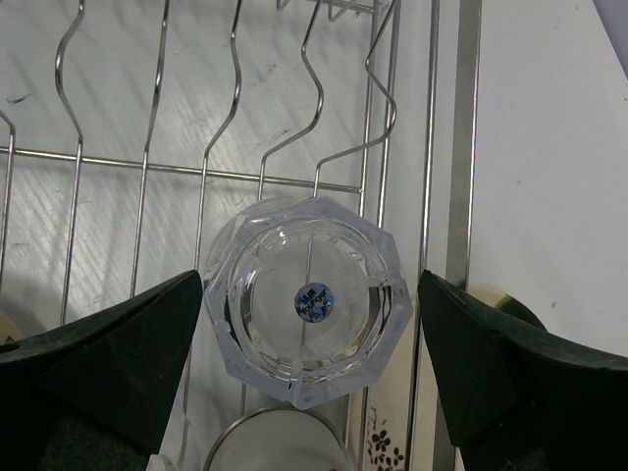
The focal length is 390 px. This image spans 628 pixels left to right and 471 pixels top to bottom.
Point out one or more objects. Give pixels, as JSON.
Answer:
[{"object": "clear glass", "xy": [307, 294]}]

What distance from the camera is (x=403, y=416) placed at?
0.244 m

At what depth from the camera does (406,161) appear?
0.254m

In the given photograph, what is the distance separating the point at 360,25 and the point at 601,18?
7.73 inches

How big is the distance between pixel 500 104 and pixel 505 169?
4.6 cm

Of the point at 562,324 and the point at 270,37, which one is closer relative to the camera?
the point at 270,37

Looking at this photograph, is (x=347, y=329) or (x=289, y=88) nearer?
(x=347, y=329)

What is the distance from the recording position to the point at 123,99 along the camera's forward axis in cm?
21.8

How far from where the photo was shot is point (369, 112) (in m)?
0.249

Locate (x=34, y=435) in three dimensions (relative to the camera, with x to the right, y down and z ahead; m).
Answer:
(-0.050, 0.035, 0.067)

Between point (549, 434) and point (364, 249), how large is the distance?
7.3 centimetres

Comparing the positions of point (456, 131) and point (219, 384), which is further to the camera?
point (456, 131)

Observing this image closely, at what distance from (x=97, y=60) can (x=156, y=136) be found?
2.08 inches

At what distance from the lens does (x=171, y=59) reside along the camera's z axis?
8.82 inches

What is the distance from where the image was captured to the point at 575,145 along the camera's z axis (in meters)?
0.284

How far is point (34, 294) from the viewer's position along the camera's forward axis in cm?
20.6

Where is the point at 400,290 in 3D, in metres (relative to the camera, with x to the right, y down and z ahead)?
(0.026, 0.019, 0.127)

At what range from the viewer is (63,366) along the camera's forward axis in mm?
72
